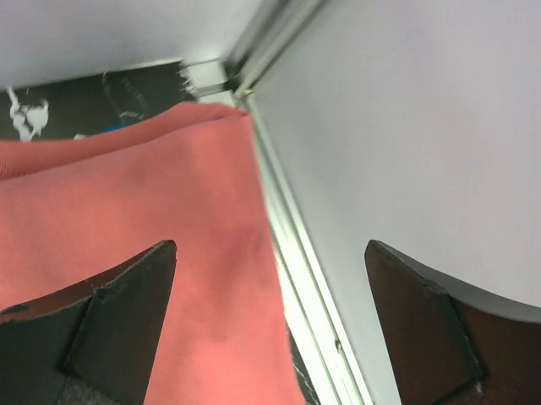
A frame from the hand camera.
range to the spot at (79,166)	19.6 cm
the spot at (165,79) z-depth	26.9 cm
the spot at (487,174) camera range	16.7 cm
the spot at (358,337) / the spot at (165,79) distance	30.0 cm
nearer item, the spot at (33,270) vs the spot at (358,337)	the spot at (33,270)
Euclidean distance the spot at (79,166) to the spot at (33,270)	6.4 cm
